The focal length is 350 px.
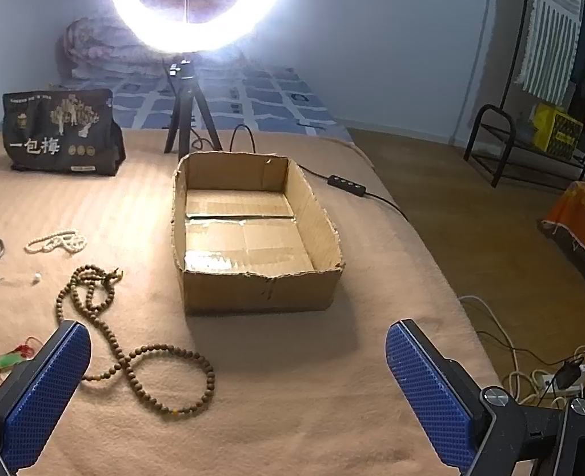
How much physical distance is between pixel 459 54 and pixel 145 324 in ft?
7.12

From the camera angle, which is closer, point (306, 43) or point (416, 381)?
point (416, 381)

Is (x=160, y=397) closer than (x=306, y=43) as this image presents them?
Yes

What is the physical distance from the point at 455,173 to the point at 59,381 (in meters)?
1.92

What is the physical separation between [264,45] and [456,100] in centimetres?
122.9

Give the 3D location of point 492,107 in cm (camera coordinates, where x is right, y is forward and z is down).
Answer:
(112.6, 161.8, -68.0)

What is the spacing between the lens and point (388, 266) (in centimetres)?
46.6

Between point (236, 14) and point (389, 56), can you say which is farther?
point (389, 56)

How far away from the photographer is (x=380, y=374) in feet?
1.08

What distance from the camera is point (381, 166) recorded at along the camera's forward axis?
161.2 centimetres

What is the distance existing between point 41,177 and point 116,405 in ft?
1.48

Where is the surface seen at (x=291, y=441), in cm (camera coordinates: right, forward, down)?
(0.5, 26.0, 16.9)

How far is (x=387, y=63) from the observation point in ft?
5.71

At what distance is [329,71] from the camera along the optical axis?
1729 mm

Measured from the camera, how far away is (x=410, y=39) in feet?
5.46

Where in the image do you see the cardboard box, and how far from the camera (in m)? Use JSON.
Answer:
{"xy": [262, 291], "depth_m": 0.335}

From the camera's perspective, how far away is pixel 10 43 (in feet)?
2.18

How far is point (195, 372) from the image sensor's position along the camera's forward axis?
29.4 centimetres
